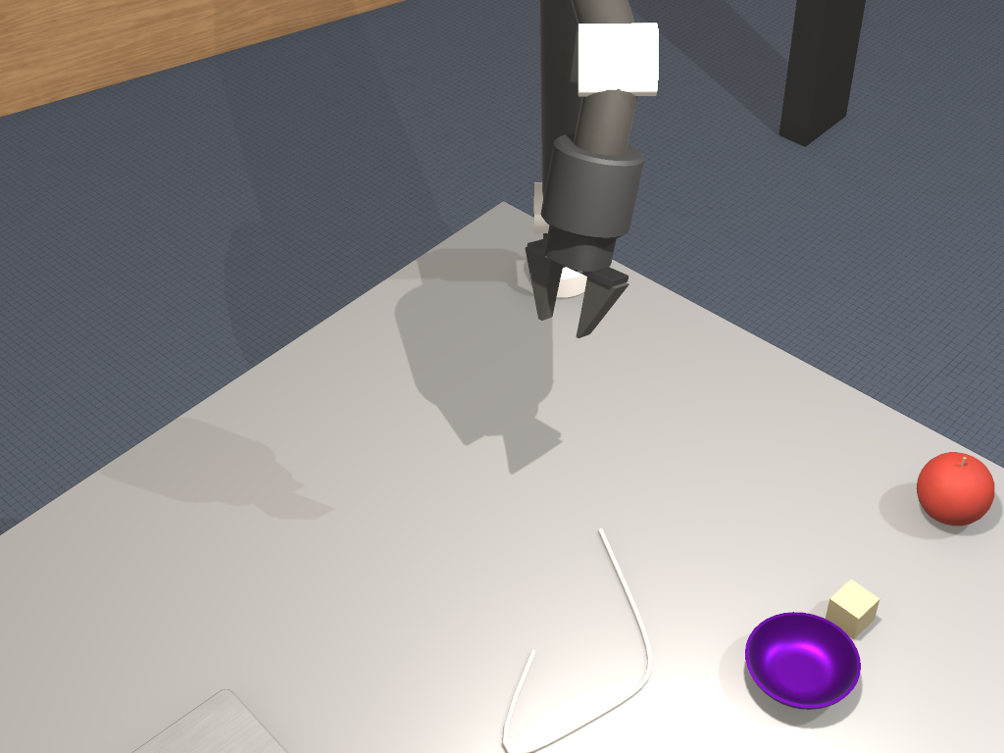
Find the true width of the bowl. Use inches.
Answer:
~3.7 inches.
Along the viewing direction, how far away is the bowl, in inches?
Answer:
~46.5 inches.
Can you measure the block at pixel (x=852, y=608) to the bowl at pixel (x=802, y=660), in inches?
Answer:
~2.5 inches.
